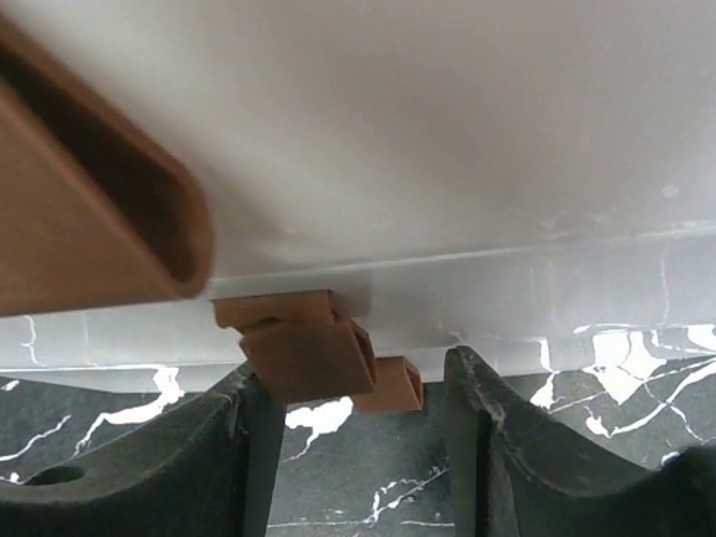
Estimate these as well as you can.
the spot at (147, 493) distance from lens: 6.7cm
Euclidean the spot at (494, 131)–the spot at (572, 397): 16.9cm
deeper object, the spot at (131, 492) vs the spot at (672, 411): the spot at (672, 411)
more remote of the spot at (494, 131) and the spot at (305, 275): the spot at (305, 275)
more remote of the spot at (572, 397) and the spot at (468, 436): the spot at (572, 397)
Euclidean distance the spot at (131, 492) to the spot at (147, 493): 0.3cm
